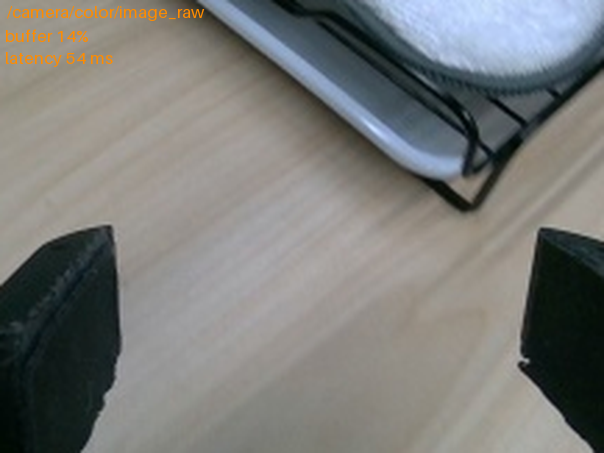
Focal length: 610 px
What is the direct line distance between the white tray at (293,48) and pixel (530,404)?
6 inches.
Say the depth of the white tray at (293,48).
9 inches.
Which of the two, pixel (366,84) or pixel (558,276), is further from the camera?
Pixel (366,84).
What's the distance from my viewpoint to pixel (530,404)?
7 inches.
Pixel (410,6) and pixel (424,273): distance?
3 inches.
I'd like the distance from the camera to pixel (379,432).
7 inches.
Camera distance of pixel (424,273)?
8 inches.
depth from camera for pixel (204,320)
7 inches.
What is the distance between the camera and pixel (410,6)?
7 inches.
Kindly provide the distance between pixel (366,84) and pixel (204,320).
4 inches.
